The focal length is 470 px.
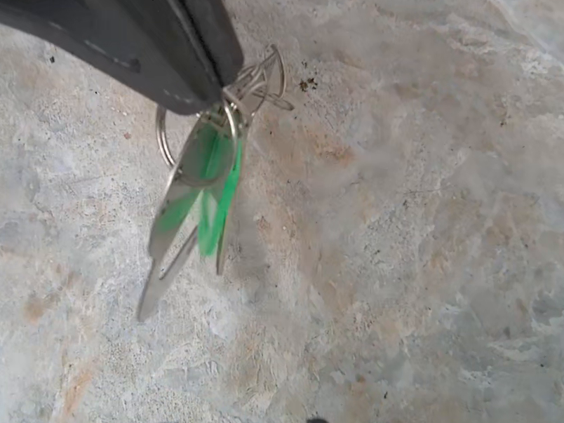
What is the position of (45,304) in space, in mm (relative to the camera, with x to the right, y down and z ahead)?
(-119, 43, 228)

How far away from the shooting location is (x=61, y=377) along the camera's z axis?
225 millimetres

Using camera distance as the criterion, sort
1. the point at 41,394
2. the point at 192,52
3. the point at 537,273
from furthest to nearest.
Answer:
the point at 537,273, the point at 41,394, the point at 192,52

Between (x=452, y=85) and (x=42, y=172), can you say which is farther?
(x=452, y=85)

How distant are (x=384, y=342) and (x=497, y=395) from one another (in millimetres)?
72

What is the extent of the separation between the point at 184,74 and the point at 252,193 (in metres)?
0.182

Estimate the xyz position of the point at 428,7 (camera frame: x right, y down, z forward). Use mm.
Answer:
(96, -127, 319)

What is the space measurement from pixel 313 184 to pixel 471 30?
154 mm

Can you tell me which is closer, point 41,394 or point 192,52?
point 192,52

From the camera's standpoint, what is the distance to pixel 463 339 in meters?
0.287

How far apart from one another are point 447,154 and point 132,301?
20.5 cm

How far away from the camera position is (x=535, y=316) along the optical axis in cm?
30.2

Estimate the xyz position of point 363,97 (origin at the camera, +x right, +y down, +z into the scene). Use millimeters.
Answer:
(48, -66, 295)

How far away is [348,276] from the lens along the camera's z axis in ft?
0.898

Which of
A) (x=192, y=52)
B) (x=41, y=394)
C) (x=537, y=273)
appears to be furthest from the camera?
(x=537, y=273)

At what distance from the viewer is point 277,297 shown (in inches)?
10.26

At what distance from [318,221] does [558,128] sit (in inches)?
7.08

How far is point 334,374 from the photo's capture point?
263 millimetres

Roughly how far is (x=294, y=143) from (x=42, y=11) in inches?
7.89

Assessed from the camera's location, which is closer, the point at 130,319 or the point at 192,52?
the point at 192,52

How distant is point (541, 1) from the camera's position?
34.5 cm

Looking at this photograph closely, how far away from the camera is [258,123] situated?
0.896ft

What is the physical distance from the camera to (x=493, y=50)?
327mm
